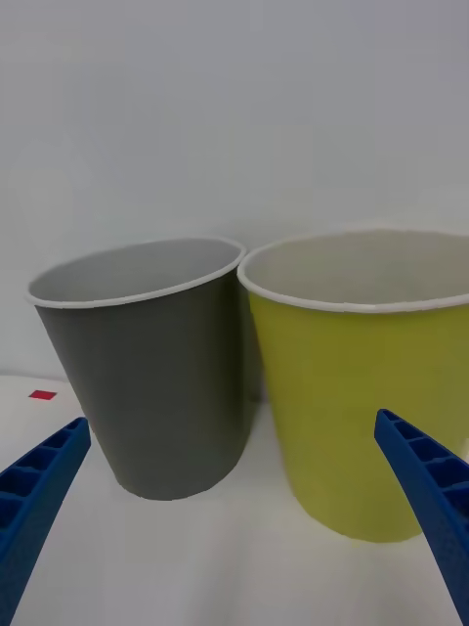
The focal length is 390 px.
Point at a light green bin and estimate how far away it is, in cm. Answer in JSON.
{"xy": [371, 391], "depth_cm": 25.1}
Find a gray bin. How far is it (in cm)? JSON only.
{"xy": [156, 367], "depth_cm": 31.6}
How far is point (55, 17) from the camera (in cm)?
40.3
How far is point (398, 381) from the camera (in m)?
0.24
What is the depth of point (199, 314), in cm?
31.1
